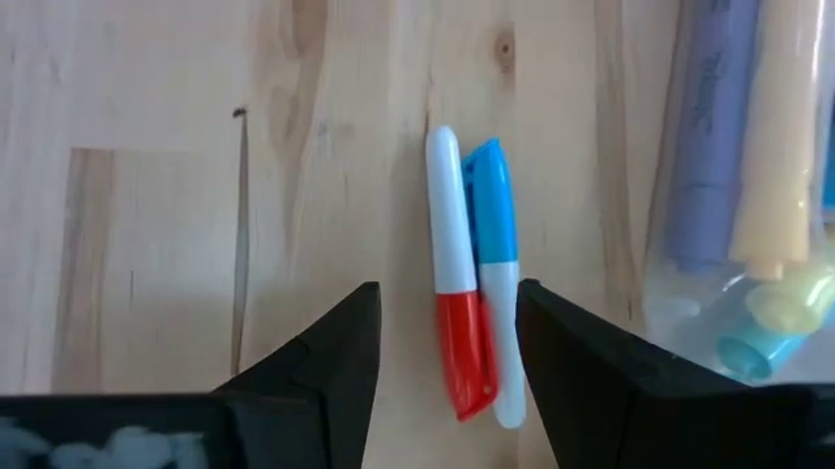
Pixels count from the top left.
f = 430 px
jaws left of the blue cap at column 492, row 248?
(1) No
(2) Yes
2
How must the red cap at column 450, row 313 translate in the camera frame (left/right, up/down, forward/back) to arrive where the blue cap at column 492, row 248 is?
right 13 millimetres, up 19 millimetres, forward 2 millimetres
